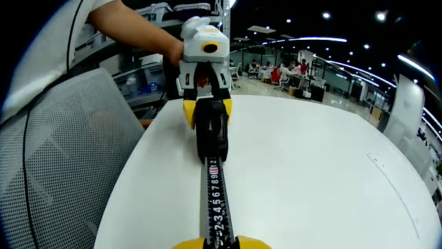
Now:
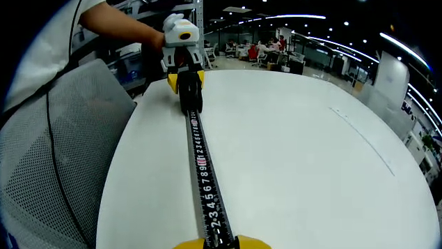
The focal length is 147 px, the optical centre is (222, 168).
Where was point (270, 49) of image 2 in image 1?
[292, 73]
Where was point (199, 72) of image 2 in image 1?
[226, 102]
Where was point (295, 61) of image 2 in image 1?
[316, 86]
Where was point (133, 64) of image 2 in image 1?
[153, 75]
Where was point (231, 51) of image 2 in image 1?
[254, 72]
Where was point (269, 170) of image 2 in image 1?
out of view
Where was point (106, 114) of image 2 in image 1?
[102, 144]
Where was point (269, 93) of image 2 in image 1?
[307, 135]
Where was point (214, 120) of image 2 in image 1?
[242, 180]
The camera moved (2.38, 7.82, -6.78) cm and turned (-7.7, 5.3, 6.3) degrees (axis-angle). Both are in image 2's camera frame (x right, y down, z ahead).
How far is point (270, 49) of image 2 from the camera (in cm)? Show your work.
Same point in image 1: (292, 73)
Lens distortion: too large to triangulate
Depth ≈ 348.9 cm
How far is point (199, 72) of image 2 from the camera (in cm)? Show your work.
Same point in image 1: (226, 102)
Lens distortion: too large to triangulate
Depth ≈ 28.8 cm
